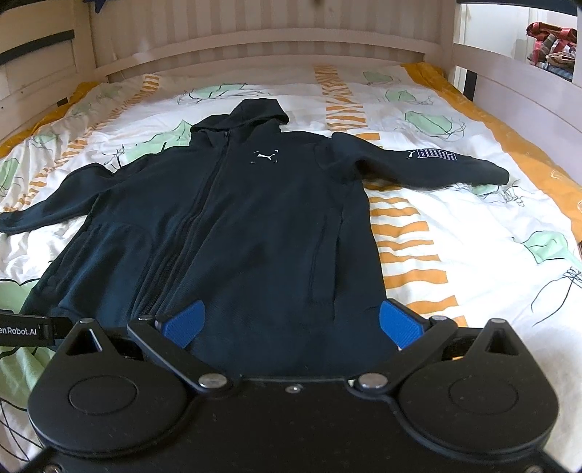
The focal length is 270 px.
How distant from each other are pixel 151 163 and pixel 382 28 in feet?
4.004

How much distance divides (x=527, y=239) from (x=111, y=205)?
642 millimetres

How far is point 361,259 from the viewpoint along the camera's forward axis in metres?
0.278

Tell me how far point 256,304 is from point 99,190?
387 mm

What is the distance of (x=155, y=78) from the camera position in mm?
1041

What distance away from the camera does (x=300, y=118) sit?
62.8 cm

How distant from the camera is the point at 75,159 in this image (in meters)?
0.573

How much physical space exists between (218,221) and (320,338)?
0.199 m

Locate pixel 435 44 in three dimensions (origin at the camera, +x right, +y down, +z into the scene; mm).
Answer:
(695, -954, 938)

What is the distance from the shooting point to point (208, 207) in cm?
36.0

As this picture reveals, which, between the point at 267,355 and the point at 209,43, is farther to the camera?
the point at 209,43

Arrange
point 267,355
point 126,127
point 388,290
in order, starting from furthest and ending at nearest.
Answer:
point 126,127 → point 388,290 → point 267,355

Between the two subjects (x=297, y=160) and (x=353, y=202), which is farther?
(x=297, y=160)

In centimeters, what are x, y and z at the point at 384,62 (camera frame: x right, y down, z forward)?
(43.4, -84.8, 105.3)

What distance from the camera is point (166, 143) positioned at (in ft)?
1.781

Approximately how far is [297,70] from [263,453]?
123.4 centimetres

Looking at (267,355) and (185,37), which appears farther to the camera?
(185,37)

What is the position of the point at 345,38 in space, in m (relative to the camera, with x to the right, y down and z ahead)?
(0.240, -0.942, 1.000)

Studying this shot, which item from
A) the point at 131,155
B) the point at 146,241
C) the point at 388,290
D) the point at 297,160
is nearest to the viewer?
the point at 388,290

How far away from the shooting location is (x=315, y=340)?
0.217 meters

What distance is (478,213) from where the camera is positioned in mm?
322

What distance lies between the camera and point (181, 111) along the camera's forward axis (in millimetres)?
699

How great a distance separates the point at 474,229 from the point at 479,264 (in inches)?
2.62
